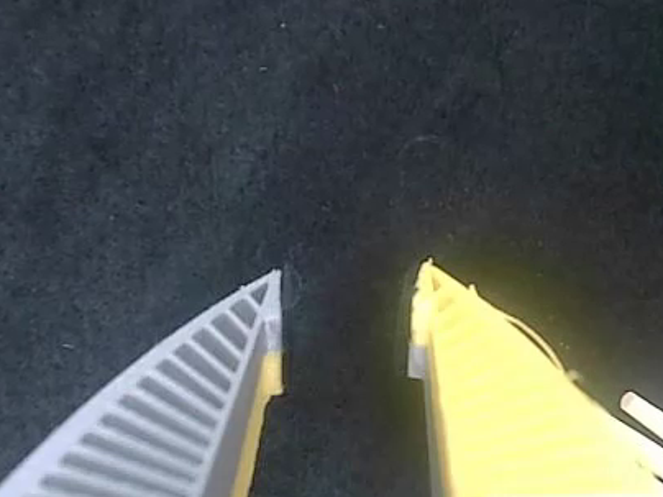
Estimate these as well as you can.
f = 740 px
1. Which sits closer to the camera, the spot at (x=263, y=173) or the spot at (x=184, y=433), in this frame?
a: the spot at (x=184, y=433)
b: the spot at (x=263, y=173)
a
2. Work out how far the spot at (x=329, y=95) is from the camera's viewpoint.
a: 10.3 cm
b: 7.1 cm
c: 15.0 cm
c
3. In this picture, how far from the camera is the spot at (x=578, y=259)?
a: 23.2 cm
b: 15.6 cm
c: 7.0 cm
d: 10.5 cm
b
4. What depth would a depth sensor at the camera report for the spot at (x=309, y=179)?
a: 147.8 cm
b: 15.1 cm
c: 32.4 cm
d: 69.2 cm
b
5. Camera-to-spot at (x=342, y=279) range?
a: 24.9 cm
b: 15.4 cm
b
